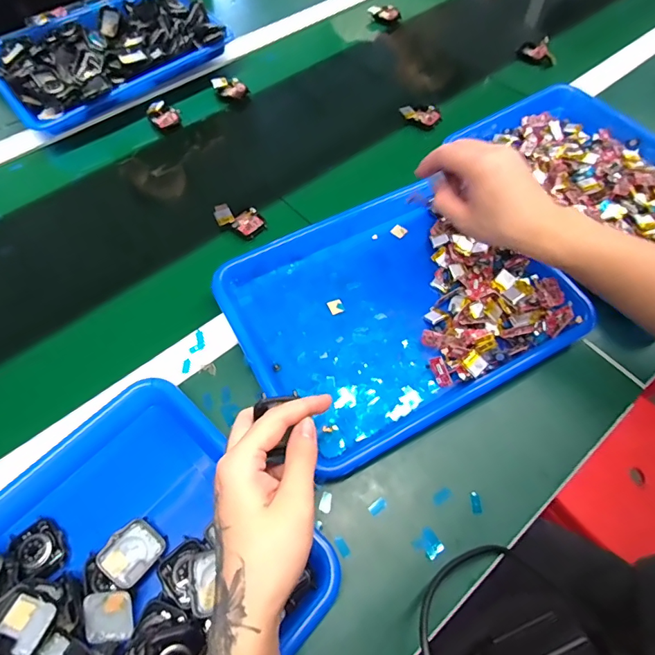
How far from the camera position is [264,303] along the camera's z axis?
465 mm

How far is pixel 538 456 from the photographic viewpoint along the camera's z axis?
0.400 meters

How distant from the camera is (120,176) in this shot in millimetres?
1064

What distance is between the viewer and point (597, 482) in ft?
2.365

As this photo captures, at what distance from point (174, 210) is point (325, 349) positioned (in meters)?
0.731

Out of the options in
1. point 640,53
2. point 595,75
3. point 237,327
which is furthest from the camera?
point 595,75

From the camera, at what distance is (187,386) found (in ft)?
1.379

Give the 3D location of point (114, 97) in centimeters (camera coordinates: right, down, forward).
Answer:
(-30.1, -32.5, 61.4)

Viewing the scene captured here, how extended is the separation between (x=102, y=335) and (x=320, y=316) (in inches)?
14.02

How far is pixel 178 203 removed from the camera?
1.031m

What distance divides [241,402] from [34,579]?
0.203 m

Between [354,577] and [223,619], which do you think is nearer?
[223,619]

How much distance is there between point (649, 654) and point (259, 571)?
0.282m

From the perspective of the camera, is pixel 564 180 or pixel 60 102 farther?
pixel 60 102

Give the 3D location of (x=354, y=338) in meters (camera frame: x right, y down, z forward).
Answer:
(0.028, 0.012, 0.443)

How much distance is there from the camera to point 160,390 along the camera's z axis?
0.396m

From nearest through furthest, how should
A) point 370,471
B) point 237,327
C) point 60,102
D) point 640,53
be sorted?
point 370,471, point 237,327, point 60,102, point 640,53

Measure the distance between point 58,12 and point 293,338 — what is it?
75.8 centimetres

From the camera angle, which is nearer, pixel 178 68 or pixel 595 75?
pixel 178 68

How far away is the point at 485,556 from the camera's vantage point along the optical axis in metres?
0.354

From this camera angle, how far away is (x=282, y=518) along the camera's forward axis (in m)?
0.253

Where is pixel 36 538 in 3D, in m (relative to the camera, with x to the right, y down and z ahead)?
(-0.231, 0.167, 0.344)

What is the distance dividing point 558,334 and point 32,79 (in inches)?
28.86
